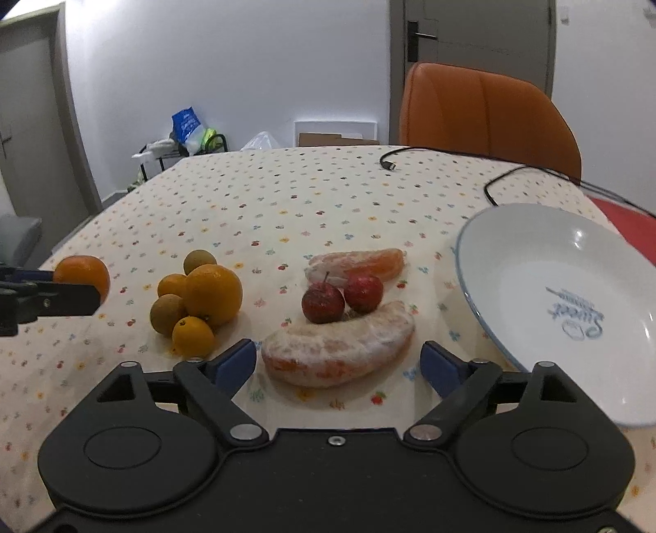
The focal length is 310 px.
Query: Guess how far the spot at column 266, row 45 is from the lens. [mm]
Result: 1324 mm or so.
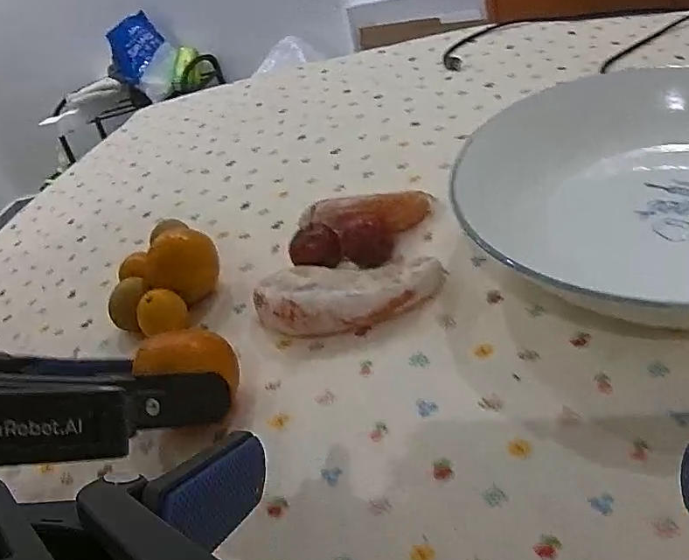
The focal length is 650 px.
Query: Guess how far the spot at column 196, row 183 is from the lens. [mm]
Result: 475 mm or so.
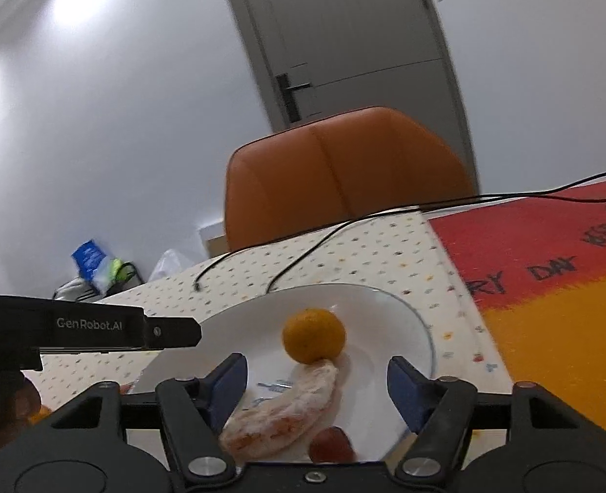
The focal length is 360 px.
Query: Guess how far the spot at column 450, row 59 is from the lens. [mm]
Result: 1449 mm or so.
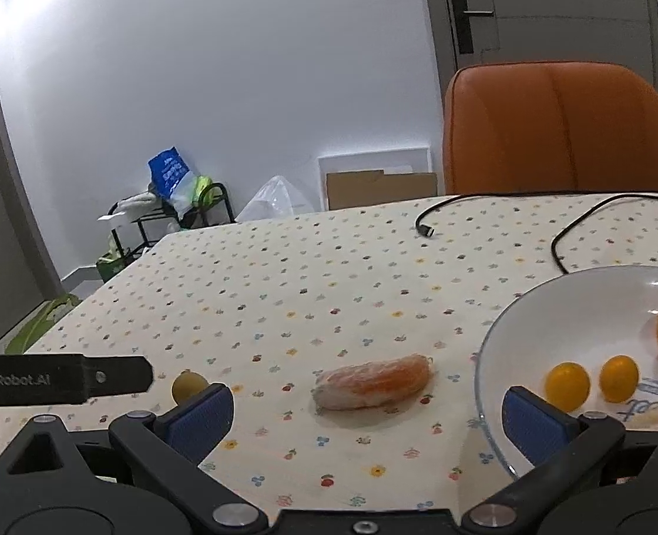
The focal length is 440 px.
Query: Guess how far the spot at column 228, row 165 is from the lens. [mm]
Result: 1942 mm or so.
